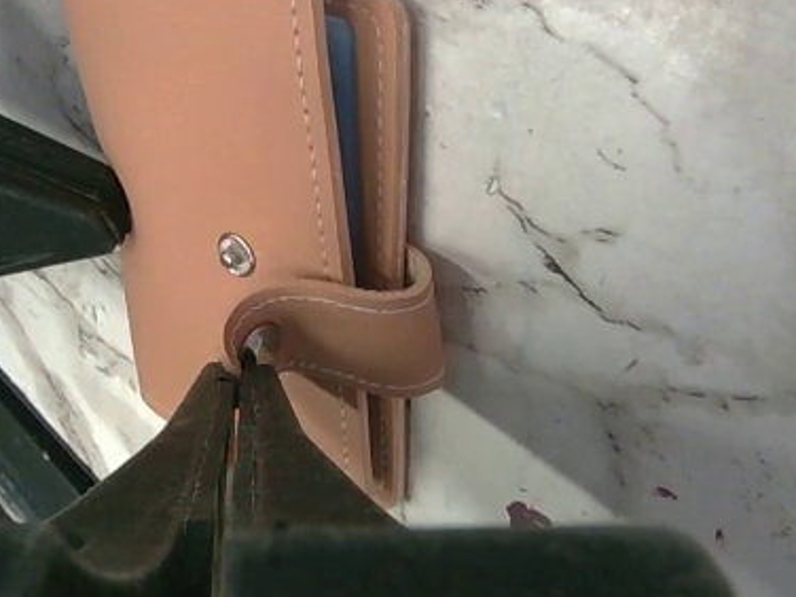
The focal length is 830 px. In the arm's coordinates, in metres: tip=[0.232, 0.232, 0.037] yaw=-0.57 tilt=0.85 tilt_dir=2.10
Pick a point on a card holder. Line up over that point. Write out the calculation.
Card holder: at (200, 58)
Where the gripper would land: (340, 324)
Gap right in the image ≈ -0.017 m
Gap up in the image ≈ 0.054 m
Image right, in the arm's axes = (cos(yaw), sin(yaw)) = (cos(-0.57), sin(-0.57)) = (0.842, -0.540)
Image up, in the arm's axes = (-sin(yaw), cos(yaw)) = (0.540, 0.842)
Move = gap right * image right + gap up * image up = -0.017 * (0.842, -0.540) + 0.054 * (0.540, 0.842) = (0.015, 0.055) m
Target = tip + move = (0.232, 0.232) + (0.015, 0.055) = (0.247, 0.287) m
Length of the move = sqrt(0.015^2 + 0.055^2) = 0.057 m
Lined up before the move (within 0.02 m)? 0.057 >= 0.02, so no
